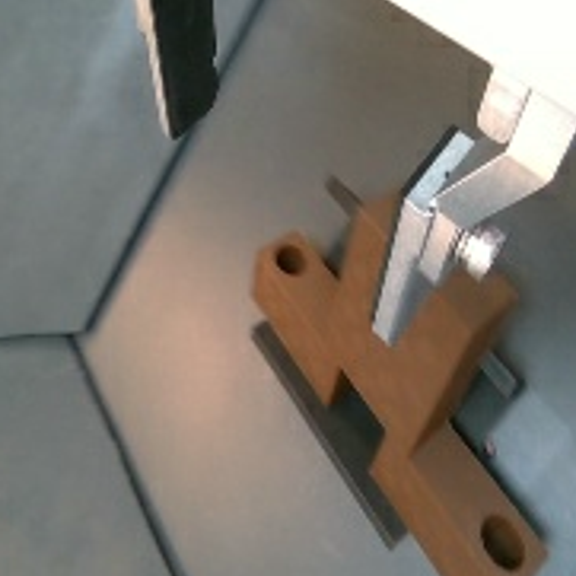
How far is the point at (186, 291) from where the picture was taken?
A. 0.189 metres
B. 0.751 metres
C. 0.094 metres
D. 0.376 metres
D
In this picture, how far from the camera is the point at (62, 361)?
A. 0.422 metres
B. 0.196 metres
A
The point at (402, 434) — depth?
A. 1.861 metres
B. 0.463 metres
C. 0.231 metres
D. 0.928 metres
C
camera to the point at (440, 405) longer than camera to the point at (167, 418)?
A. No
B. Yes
A
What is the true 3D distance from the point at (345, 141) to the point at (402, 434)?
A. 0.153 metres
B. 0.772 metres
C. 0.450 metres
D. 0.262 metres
A
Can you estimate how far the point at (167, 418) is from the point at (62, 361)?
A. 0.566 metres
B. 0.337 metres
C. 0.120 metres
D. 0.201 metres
C
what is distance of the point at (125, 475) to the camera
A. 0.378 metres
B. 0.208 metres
A
